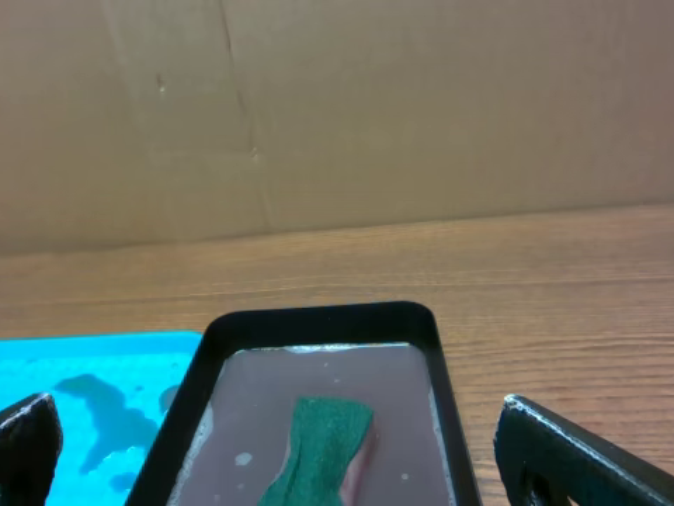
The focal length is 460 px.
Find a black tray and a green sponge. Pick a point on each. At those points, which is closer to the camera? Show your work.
Black tray: pixel (389, 322), depth ≈ 38.0 cm
Green sponge: pixel (330, 420), depth ≈ 29.1 cm
Compare the depths: 29.1 < 38.0
Closer: green sponge
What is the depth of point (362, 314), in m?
0.385
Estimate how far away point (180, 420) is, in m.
0.320
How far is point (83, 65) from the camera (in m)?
0.590
